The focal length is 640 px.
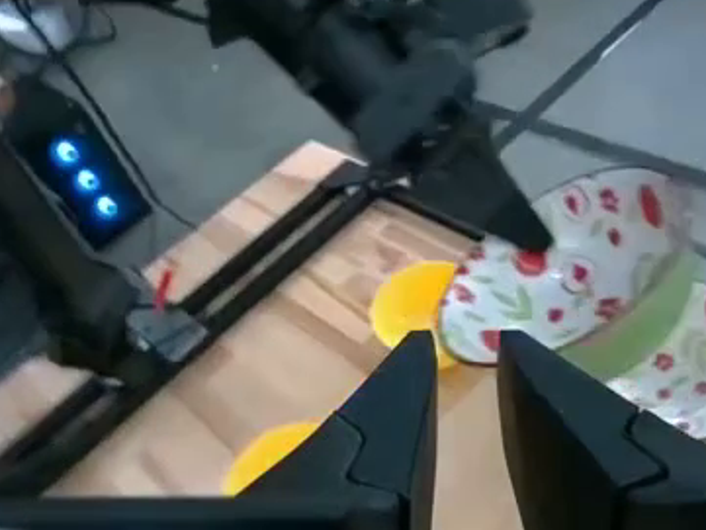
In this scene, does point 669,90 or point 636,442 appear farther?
point 669,90

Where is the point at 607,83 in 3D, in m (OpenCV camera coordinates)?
(0.991, -0.709, 2.381)

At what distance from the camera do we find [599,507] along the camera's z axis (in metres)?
0.068

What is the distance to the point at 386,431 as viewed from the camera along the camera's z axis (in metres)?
0.071

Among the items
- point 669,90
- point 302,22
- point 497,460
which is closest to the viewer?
point 302,22

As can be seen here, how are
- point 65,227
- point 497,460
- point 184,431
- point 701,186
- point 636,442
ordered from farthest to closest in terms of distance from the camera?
point 701,186 > point 184,431 > point 65,227 > point 497,460 > point 636,442

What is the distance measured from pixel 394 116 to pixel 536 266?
0.399 ft

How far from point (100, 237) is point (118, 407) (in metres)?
1.772

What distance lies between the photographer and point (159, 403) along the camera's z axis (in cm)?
71.7

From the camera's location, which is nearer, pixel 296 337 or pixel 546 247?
pixel 546 247

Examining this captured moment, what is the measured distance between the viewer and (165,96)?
3173mm

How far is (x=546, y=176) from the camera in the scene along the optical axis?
83.56 inches

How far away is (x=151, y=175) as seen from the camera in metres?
2.704

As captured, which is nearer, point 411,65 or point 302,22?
point 411,65

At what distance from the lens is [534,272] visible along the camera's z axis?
31.3cm

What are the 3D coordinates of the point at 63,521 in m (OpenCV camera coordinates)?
(-0.016, 0.014, 0.036)

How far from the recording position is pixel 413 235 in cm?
78.3

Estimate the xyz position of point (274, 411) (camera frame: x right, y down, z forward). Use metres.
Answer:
(-0.078, 0.150, 0.666)

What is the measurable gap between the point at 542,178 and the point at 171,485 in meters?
1.768

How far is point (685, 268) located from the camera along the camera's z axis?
0.255m

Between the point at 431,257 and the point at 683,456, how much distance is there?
690 mm

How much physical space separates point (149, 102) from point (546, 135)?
1931 millimetres

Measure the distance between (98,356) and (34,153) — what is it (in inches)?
66.97
